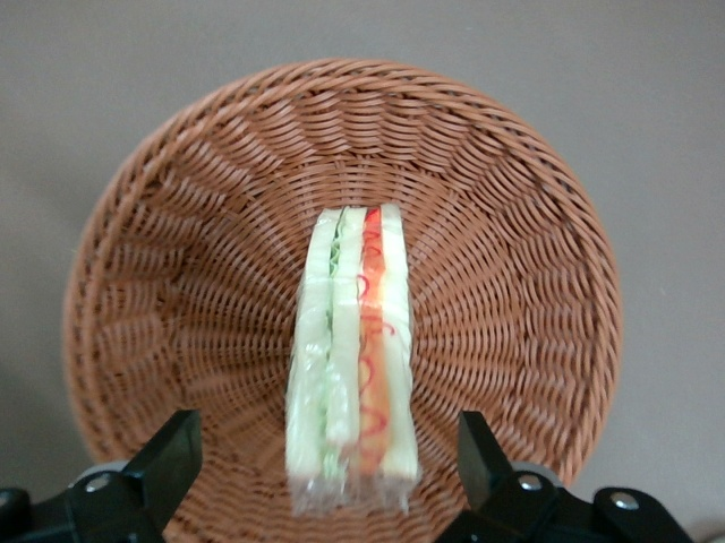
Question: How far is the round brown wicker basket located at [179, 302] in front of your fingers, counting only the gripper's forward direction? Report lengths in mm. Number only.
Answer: 105

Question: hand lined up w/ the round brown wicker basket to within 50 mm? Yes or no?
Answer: No

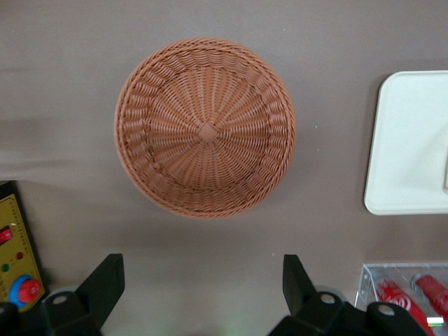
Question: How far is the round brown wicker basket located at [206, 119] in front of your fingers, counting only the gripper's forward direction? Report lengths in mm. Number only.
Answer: 329

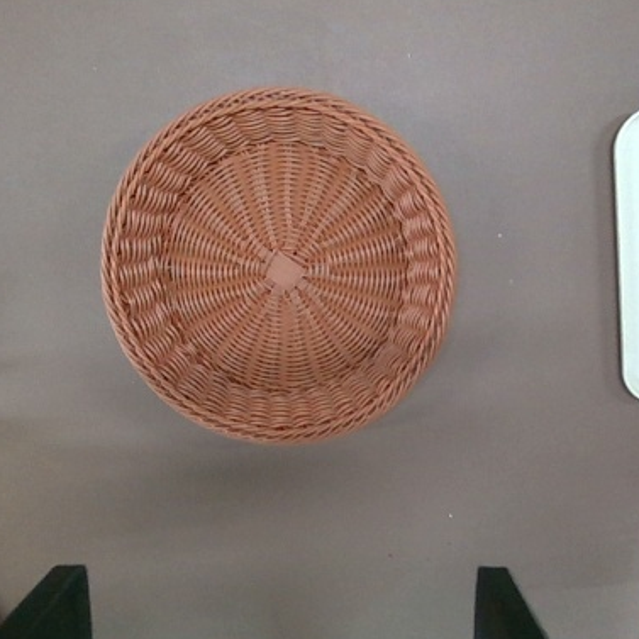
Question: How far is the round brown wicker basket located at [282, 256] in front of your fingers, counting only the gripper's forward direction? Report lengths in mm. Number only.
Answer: 436

